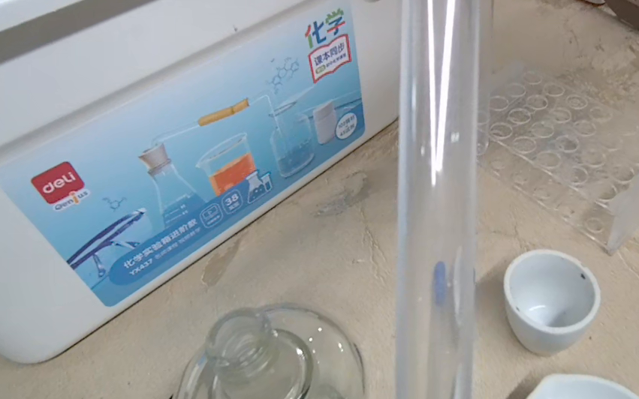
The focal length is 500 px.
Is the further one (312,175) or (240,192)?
(312,175)

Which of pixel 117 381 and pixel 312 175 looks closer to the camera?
pixel 117 381

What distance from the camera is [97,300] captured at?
0.296 meters

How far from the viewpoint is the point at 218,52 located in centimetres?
25.8

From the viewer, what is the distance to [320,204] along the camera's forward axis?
0.345m

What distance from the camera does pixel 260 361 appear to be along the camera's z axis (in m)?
0.185

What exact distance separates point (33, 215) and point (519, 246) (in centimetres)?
24.2

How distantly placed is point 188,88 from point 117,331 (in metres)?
0.138

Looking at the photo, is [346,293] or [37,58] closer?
[37,58]

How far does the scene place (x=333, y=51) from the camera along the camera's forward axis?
0.986 ft

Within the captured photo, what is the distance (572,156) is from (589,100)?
2.60 inches

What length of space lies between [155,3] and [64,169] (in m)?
0.078

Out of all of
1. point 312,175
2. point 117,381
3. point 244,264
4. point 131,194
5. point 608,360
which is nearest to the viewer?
point 608,360

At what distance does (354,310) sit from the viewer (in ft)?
0.936

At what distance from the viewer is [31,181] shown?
0.795 feet

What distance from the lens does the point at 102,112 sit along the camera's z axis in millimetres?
242

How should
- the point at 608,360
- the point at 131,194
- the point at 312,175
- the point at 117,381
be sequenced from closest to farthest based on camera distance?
the point at 608,360
the point at 131,194
the point at 117,381
the point at 312,175

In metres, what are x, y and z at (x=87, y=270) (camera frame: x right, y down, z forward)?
(-0.109, 0.032, 0.283)

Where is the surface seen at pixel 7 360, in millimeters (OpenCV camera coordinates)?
(-159, 80, 317)

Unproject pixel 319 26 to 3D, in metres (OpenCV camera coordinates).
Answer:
(0.002, -0.090, 0.286)

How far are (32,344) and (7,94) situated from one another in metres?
0.130

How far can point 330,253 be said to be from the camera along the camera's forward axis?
315 millimetres

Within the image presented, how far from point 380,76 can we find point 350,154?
61 millimetres
